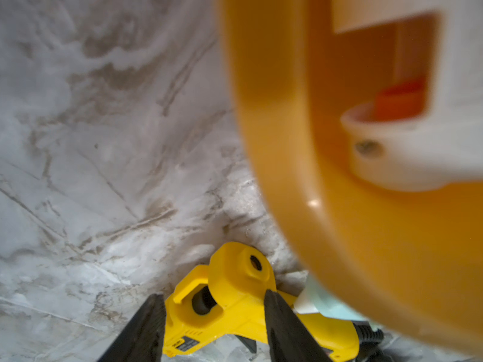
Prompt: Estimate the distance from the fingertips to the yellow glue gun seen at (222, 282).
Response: Around 1.0 centimeters

